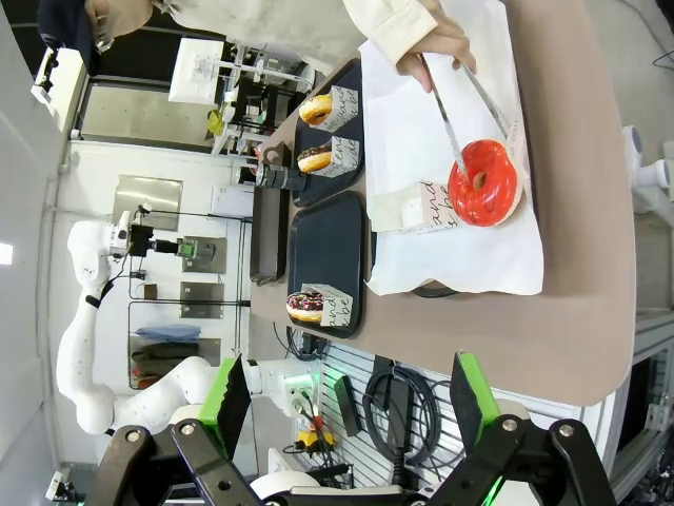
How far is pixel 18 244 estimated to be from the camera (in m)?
2.74

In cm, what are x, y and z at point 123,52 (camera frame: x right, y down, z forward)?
(-265.8, -258.5, 370.9)

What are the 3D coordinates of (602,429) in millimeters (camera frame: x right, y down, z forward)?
(268, 171, 292)

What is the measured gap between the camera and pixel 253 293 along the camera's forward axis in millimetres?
1269

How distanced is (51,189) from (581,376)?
15.021 ft

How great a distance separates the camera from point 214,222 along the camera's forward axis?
4.19 m

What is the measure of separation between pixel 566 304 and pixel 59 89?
473.0 cm

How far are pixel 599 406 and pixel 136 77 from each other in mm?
5021

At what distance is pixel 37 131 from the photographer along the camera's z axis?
110.22 inches

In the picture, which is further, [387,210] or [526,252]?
[387,210]

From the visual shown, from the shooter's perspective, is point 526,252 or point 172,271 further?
point 172,271

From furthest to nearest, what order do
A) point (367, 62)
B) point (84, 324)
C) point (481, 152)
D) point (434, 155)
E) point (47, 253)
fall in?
point (47, 253) → point (84, 324) → point (367, 62) → point (434, 155) → point (481, 152)

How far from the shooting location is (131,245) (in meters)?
0.90

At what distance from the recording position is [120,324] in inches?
145.97

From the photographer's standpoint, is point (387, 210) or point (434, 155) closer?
point (434, 155)

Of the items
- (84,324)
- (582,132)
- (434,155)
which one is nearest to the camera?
(582,132)

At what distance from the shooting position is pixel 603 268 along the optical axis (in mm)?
279

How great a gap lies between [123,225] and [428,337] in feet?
2.64

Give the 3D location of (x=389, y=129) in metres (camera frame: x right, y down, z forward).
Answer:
(0.074, -0.190, 0.528)

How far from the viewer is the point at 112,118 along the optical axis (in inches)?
146.20

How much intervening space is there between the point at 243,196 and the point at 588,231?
4.27 meters

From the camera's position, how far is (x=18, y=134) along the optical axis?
2.47m

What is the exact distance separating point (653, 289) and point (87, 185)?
15.477ft
